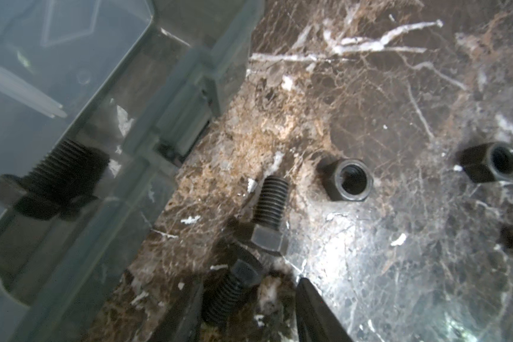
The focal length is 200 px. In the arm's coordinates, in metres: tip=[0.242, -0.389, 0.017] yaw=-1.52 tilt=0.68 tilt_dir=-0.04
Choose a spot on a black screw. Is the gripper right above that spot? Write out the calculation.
Black screw: at (232, 291)
Spot straight below the gripper: (249, 288)
Gap right in the image ≈ -0.008 m
Gap up in the image ≈ 0.000 m
Image right, in the arm's axes = (cos(yaw), sin(yaw)) = (cos(-1.52), sin(-1.52)) = (0.051, -0.999)
Image up, in the arm's axes = (-sin(yaw), cos(yaw)) = (0.999, 0.051)
Move = gap right × image right + gap up × image up = -0.008 × (0.051, -0.999) + 0.000 × (0.999, 0.051) = (0.000, 0.008) m
Target = tip + move = (0.242, -0.389) + (0.000, 0.008) = (0.242, -0.381) m
Distance to move = √(0.000² + 0.008²) = 0.008 m
Lined up (within 0.02 m)? 0.008 < 0.02, so yes
